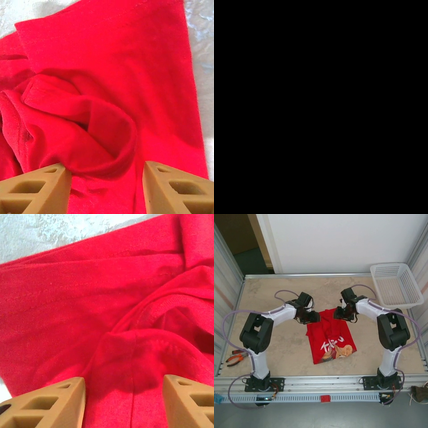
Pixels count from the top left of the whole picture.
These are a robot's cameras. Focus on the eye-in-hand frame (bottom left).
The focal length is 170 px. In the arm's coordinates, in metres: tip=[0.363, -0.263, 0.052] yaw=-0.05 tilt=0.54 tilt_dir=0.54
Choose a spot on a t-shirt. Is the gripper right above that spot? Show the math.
T-shirt: pixel (136, 348)
Going straight down, the gripper lands at: (118, 379)
Offset right in the picture ≈ 0.011 m
Offset up in the picture ≈ 0.017 m
Picture right, in the arm's axes = (cos(yaw), sin(yaw)) = (cos(-0.05), sin(-0.05)) = (0.999, -0.050)
Picture up, in the arm's axes = (-sin(yaw), cos(yaw)) = (0.050, 0.999)
Move = offset right × picture right + offset up × picture up = 0.011 × (0.999, -0.050) + 0.017 × (0.050, 0.999) = (0.012, 0.016) m
Goal = tip + move = (0.363, -0.263) + (0.012, 0.016) = (0.375, -0.247) m
Length of the move = √(0.012² + 0.016²) = 0.02000 m
Lined up (within 0.02 m)? 0.02000 ≥ 0.02, so no
